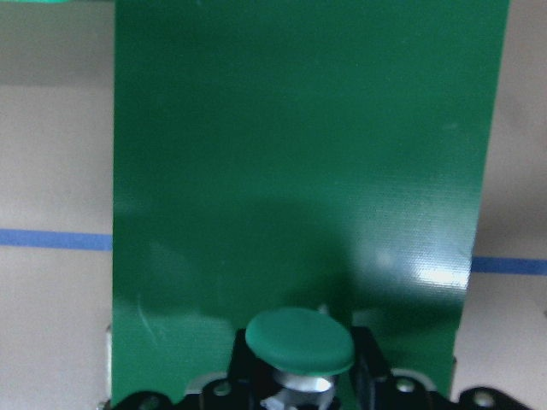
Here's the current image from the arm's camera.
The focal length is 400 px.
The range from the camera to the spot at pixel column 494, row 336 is 252 mm.
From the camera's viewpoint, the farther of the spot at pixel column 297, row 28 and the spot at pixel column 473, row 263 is the spot at pixel column 473, row 263.
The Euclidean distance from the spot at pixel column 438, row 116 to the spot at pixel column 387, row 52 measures 32 mm.
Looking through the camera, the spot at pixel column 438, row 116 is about 156 mm away.
